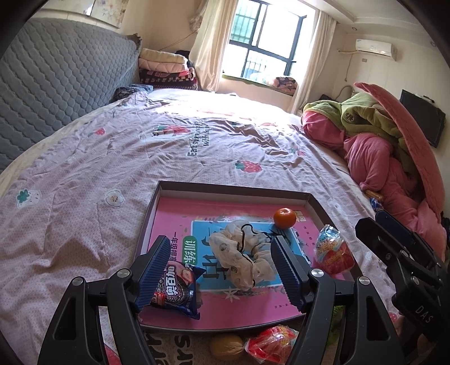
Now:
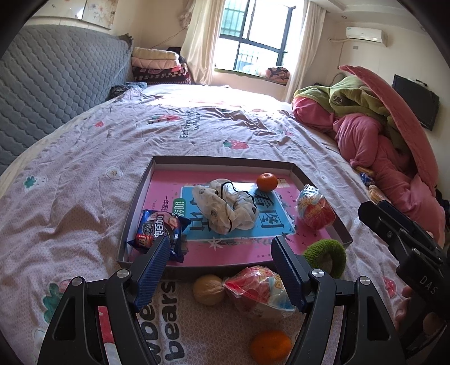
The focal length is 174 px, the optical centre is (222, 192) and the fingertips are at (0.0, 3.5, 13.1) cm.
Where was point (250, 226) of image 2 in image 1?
[271, 279]
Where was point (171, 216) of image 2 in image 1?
[185, 268]
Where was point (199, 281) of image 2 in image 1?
[218, 342]
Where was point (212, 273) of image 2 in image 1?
[231, 332]
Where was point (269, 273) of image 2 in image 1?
[291, 335]
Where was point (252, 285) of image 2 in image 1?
[275, 350]
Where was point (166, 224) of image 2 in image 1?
[179, 278]
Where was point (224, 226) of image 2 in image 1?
[243, 278]
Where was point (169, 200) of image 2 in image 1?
[178, 239]
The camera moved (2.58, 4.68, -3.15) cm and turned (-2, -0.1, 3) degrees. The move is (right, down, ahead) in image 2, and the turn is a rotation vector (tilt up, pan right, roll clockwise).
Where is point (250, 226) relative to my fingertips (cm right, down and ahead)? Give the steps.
In image 1: (271, 279)
Lens distortion: too large to triangulate
Depth ≈ 21.1 cm
Right of the camera = (x − centre x) × depth ÷ focal length = (250 − 222) × 21.1 ÷ 174 = 3.4 cm
Down from the camera = (y − centre y) × depth ÷ focal length = (226 − 192) × 21.1 ÷ 174 = 4.1 cm
Offset = (right, down, depth) − fingertips = (3.4, 4.1, 21.1) − (0.0, 3.5, 13.1) = (3.4, 0.6, 8.0) cm
Between the fingers? no
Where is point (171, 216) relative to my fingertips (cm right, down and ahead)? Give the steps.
In image 1: (185, 268)
Lens distortion: too large to triangulate
Depth ≈ 20.1 cm
Right of the camera ≈ -6.0 cm
Down from the camera ≈ 2.9 cm
Offset = (right, down, depth) − fingertips = (-6.0, 2.9, 20.1) − (0.0, 3.5, 13.1) = (-6.0, -0.6, 7.0) cm
Between the fingers? no
